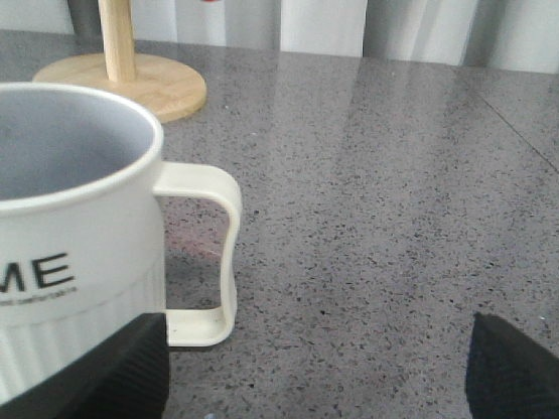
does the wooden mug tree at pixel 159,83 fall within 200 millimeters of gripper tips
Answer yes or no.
no

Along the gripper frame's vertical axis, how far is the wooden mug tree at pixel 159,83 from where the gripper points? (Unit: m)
up 0.040 meters

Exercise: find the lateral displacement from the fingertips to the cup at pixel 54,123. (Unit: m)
left 0.101 meters

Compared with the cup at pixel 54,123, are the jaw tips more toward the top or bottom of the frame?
bottom

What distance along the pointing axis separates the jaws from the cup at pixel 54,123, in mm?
88 millimeters

